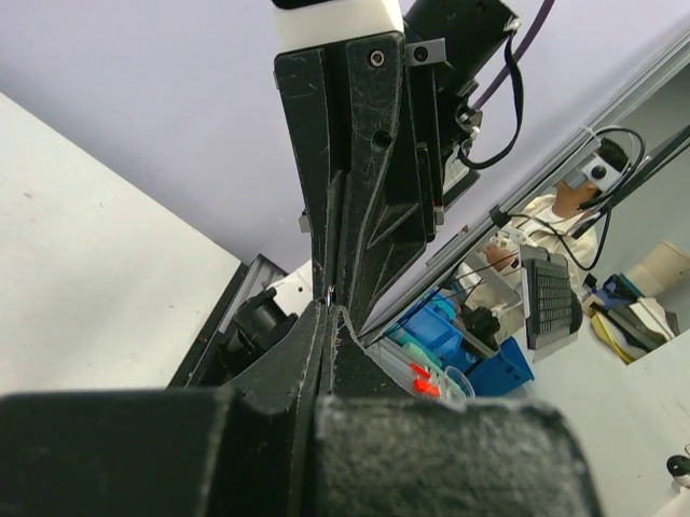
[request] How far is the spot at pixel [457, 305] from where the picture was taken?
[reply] About 157.2 centimetres
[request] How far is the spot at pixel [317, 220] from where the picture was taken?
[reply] About 17.4 centimetres
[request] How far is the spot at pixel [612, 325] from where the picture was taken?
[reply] About 256.9 centimetres
